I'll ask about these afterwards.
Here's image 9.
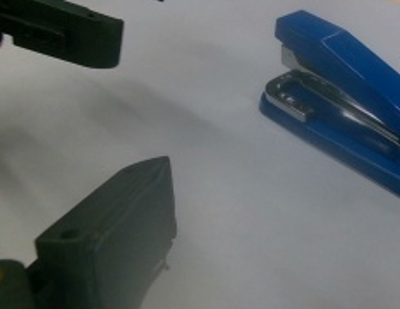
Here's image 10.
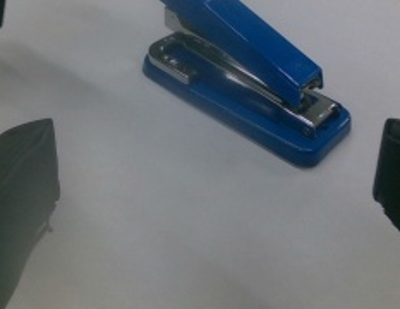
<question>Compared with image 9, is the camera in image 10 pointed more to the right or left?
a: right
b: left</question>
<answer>a</answer>
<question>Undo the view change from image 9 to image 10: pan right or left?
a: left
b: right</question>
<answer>a</answer>
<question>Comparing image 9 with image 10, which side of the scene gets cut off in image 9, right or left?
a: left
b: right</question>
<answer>b</answer>
